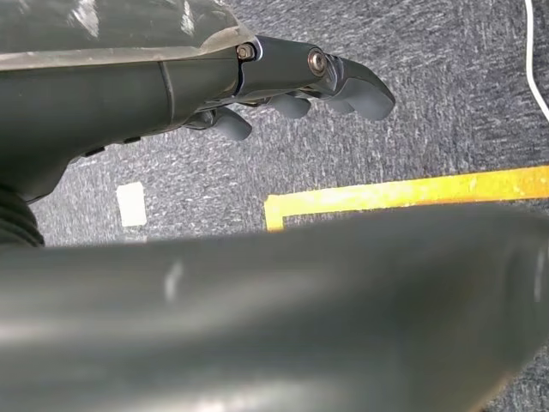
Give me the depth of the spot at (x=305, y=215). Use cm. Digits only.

69.2

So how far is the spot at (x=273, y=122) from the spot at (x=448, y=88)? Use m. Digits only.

0.315

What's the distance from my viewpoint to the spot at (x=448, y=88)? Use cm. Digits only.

53.4

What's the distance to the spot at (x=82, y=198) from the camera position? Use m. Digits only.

1.094

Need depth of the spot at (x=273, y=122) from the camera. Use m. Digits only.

0.710

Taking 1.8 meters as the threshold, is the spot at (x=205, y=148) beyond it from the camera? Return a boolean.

False

